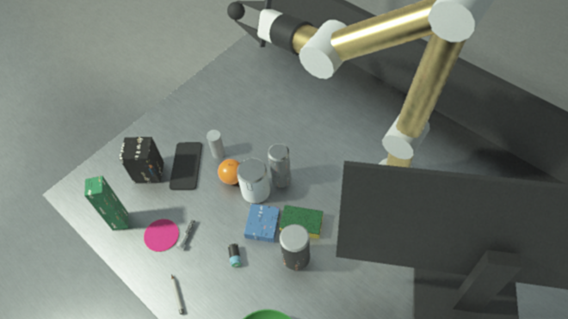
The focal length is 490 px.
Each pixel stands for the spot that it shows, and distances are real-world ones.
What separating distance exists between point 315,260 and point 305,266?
34mm

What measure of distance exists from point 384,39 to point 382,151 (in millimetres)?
527

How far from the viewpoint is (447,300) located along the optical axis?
1105 millimetres

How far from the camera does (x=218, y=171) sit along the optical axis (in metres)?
1.293

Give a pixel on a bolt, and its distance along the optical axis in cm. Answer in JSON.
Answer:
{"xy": [182, 242], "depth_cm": 120.6}

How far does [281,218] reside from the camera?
1.213 meters

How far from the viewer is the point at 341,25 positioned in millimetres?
928

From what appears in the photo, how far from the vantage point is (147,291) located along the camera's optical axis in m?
1.161

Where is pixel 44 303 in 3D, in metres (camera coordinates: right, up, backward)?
(-0.908, -0.544, -1.831)

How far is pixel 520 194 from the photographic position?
0.721m

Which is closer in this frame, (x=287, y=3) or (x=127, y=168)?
(x=127, y=168)

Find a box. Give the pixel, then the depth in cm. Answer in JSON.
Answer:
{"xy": [142, 159], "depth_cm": 122.6}

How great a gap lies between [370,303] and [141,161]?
0.651 meters

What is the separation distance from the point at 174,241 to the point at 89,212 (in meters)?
0.258

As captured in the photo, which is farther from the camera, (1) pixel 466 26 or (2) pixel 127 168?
(2) pixel 127 168

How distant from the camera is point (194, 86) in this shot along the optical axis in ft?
4.959

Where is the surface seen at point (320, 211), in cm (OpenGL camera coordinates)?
(9.0, -12.9, -121.8)

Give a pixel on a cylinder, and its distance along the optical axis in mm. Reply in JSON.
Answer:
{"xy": [216, 144], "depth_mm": 1301}

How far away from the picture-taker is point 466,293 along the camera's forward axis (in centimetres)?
100.3

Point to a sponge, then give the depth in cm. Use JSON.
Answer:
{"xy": [302, 218], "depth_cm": 121.0}
